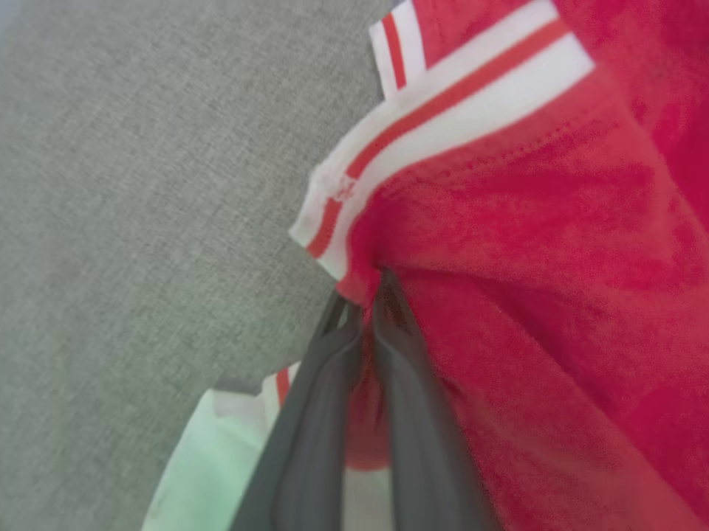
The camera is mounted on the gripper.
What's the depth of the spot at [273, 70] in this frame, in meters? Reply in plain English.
The depth of the spot at [273, 70] is 0.120 m.
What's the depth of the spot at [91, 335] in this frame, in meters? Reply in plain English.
The depth of the spot at [91, 335] is 0.118 m.
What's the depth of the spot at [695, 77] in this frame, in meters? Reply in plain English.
The depth of the spot at [695, 77] is 0.086 m.
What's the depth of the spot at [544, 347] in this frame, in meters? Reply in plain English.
The depth of the spot at [544, 347] is 0.087 m.
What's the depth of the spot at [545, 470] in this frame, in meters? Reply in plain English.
The depth of the spot at [545, 470] is 0.083 m.
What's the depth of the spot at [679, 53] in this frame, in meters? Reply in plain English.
The depth of the spot at [679, 53] is 0.087 m.
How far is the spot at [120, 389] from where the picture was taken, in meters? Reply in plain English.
Measured from the camera, the spot at [120, 389] is 0.113 m away.
